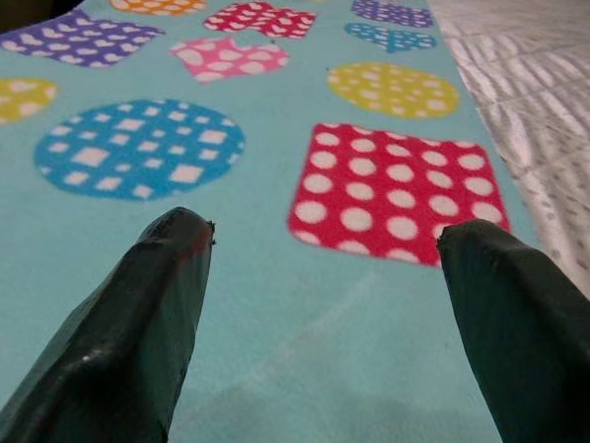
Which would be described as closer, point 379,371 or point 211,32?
point 379,371

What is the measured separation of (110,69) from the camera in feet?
1.21

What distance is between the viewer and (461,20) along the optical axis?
68.6cm

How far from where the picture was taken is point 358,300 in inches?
7.72

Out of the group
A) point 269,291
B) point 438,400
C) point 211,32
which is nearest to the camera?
point 438,400

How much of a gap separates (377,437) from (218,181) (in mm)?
172

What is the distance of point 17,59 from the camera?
0.36m

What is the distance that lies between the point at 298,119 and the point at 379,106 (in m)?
0.09

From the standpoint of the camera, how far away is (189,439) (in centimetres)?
13.9

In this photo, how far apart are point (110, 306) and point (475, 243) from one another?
71 mm

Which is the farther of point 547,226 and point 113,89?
point 113,89

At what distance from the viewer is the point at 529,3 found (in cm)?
86.3

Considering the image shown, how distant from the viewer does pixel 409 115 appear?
1.182ft

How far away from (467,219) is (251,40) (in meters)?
0.34

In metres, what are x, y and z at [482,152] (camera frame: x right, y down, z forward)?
(0.153, -0.056, 0.323)

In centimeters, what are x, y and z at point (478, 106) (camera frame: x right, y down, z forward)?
(18.6, -11.8, 40.5)

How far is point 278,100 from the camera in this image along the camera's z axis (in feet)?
1.18

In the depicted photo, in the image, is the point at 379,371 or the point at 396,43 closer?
the point at 379,371

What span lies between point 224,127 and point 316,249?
0.461ft

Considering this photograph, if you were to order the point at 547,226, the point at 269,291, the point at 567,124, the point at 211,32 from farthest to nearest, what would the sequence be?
the point at 211,32 > the point at 567,124 > the point at 547,226 > the point at 269,291

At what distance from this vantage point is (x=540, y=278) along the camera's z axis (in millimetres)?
68

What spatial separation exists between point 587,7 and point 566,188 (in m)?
0.88

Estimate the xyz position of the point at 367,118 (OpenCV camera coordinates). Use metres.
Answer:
(0.063, -0.089, 0.346)
